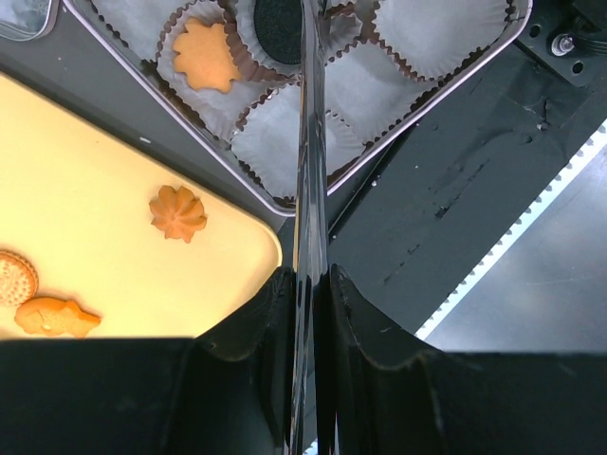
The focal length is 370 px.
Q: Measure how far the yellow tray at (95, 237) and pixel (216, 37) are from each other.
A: 18.2 cm.
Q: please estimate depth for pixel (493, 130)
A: 26.4 cm.
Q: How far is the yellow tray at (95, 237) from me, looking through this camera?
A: 29.1 cm.
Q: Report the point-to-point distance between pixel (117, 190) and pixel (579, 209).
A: 36.0 cm.
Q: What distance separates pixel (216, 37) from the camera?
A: 21.6 cm.
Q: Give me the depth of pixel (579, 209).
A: 29.1 cm.
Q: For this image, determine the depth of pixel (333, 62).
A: 22.9 cm.
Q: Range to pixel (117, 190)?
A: 27.6 cm.
